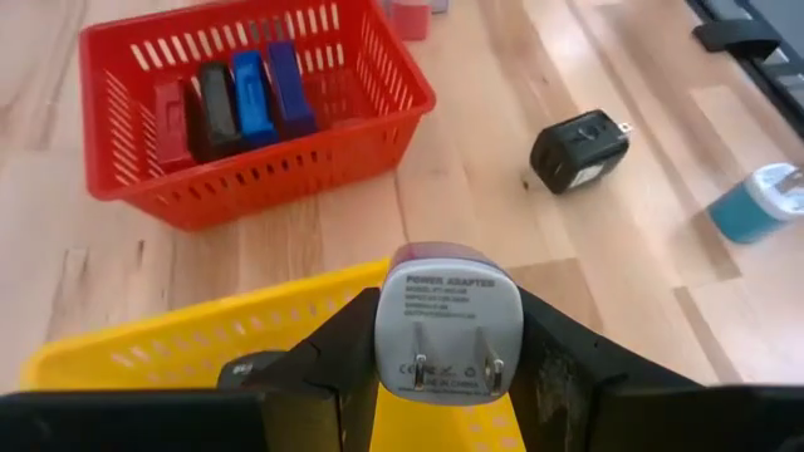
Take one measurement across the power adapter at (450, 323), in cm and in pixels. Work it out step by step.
Real span ≈ 3.0 cm
Opposite edges: (375, 318), (523, 329)
Span in pixels = √((523 − 375)² + (329 − 318)²) = 148 px
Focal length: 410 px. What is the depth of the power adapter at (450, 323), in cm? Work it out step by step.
Distance = focal length × real span ÷ span in pixels = 410 × 3.0 ÷ 148 = 8.3 cm
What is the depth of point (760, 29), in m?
0.311
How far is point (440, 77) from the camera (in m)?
0.282
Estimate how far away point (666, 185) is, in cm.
24.6
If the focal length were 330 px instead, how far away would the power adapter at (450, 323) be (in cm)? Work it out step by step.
Distance = focal length × real span ÷ span in pixels = 330 × 3.0 ÷ 148 = 6.7 cm
